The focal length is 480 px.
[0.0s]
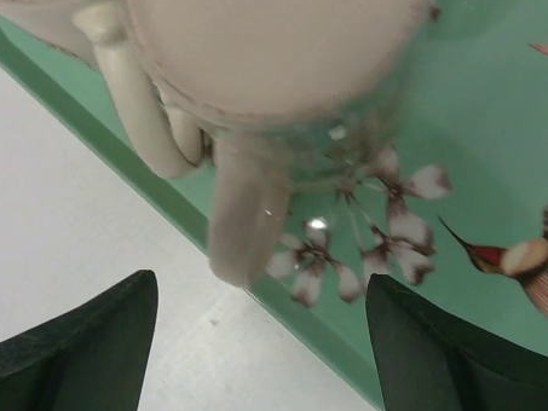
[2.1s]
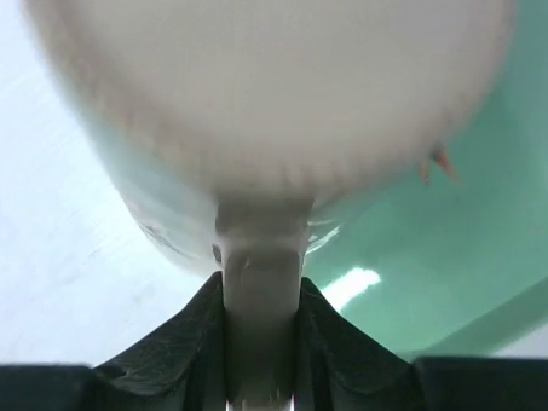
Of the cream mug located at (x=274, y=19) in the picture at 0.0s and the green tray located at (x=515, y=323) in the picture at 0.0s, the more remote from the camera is the green tray.
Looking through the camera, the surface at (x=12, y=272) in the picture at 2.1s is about 272 mm away.
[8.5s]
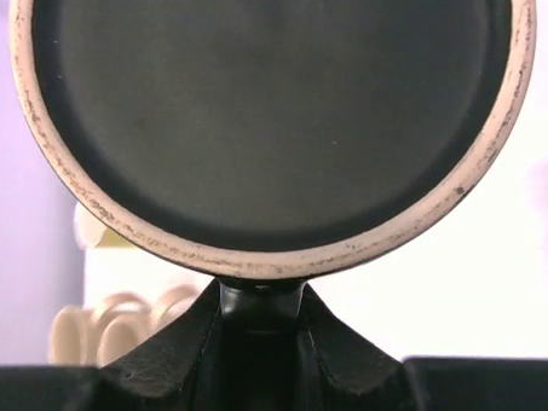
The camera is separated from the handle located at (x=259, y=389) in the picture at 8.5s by 114 mm.
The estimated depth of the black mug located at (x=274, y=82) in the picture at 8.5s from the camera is 95 mm.
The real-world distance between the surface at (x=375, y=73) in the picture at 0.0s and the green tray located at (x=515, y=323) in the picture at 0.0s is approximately 181 mm.
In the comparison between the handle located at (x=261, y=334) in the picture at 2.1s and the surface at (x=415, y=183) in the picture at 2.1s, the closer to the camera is the handle located at (x=261, y=334) in the picture at 2.1s.
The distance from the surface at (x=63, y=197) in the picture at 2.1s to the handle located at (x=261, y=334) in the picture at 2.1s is 181 mm.
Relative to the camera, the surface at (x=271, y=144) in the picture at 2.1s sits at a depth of 102 mm.
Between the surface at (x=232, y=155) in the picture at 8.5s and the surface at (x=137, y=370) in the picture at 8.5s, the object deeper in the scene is the surface at (x=232, y=155) in the picture at 8.5s.
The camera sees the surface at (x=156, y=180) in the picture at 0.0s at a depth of 258 mm.
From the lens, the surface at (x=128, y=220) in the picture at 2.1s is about 254 mm away.
